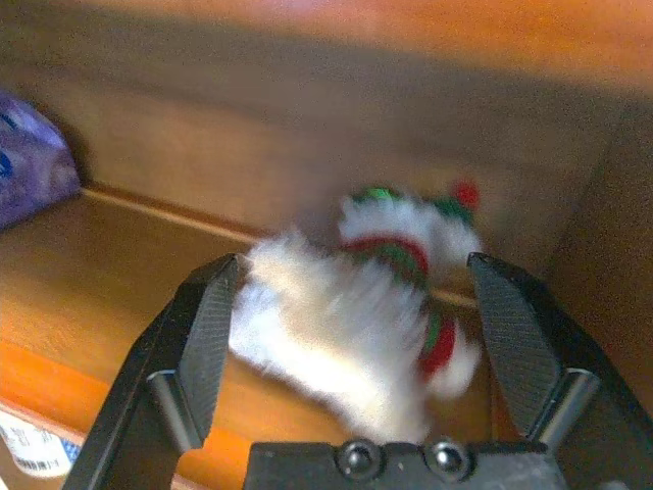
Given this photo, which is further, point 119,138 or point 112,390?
point 119,138

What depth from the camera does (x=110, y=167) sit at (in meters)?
0.305

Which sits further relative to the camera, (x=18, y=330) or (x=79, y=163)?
(x=79, y=163)

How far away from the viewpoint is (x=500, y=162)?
8.12 inches

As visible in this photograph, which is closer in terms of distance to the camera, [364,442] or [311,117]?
[364,442]

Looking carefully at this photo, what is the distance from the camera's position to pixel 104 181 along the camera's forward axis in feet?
1.030

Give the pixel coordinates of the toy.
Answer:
(357,307)

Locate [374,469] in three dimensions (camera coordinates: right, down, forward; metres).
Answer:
(0.008, 0.034, 0.061)

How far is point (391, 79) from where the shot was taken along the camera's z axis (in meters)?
0.205

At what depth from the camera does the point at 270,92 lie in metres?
0.231

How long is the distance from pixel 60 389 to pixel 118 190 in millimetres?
184

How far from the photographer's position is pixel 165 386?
7.1cm

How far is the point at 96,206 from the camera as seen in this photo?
295 mm

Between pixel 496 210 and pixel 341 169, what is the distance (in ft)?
0.292

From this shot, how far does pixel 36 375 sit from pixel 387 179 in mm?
194

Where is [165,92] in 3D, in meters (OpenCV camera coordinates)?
(-0.099, -0.097, 0.256)

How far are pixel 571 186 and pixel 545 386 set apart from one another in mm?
163

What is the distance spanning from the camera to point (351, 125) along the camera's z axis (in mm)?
222
